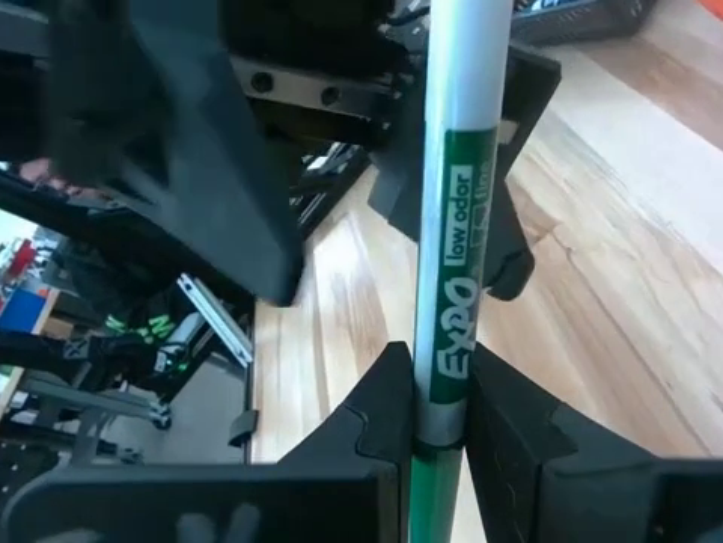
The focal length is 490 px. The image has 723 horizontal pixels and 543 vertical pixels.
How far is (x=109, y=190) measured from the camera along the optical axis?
116 millimetres

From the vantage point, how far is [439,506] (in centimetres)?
9.2

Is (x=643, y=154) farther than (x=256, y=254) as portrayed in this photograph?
Yes

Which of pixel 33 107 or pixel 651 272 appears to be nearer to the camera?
pixel 33 107

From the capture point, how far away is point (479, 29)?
0.196ft

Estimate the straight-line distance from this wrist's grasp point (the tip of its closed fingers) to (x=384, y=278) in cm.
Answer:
36.0

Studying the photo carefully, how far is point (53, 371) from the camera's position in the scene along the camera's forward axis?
2.463 ft

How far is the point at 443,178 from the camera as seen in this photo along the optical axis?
0.07m

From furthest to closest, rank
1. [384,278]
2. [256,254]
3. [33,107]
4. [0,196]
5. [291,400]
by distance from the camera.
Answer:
[0,196], [291,400], [384,278], [33,107], [256,254]

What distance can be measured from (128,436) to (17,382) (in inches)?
33.25

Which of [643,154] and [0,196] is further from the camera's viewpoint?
[0,196]

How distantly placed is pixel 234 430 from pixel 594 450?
1.850 feet

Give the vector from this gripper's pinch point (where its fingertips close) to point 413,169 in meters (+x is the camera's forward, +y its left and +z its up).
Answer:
(0.028, 0.002, 0.047)

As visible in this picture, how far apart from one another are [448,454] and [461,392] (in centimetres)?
1.3

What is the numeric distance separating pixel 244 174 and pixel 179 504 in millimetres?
56

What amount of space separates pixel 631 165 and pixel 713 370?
138 mm

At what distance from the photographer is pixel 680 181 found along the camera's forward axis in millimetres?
264

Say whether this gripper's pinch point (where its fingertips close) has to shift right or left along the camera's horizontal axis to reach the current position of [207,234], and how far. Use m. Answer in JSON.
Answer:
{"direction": "left", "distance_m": 0.044}

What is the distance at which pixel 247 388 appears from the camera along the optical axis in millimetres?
617

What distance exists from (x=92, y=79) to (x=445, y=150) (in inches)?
3.16

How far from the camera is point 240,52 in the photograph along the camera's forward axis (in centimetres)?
13.1

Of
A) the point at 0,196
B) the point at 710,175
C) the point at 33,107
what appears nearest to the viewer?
the point at 33,107

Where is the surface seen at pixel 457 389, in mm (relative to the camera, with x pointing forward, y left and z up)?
(84, -17, -20)

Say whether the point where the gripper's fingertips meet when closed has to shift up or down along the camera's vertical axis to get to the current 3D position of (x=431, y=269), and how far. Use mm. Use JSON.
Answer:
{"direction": "up", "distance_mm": 19}

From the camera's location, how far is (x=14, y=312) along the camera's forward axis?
11.017 ft

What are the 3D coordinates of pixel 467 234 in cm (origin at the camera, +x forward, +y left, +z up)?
(7.2, -1.6, 0.5)

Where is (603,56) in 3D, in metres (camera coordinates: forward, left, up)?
(0.352, -0.180, 0.159)
